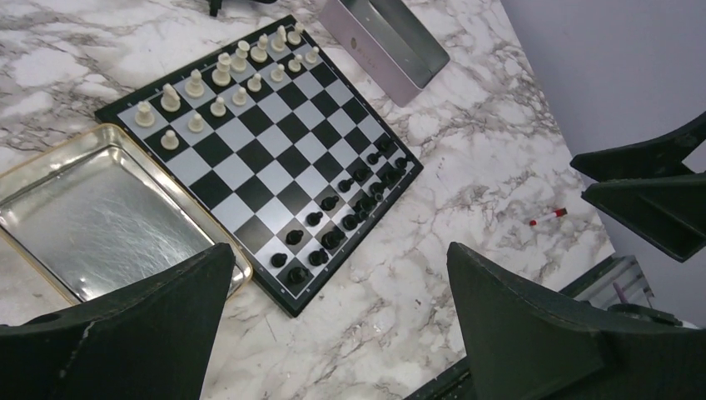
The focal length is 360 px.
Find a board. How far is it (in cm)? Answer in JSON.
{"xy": [268, 160], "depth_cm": 41.3}
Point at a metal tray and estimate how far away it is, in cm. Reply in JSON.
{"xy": [104, 222], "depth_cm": 33.2}
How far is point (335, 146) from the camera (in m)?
0.462
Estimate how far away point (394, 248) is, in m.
0.481
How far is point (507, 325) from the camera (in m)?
0.092
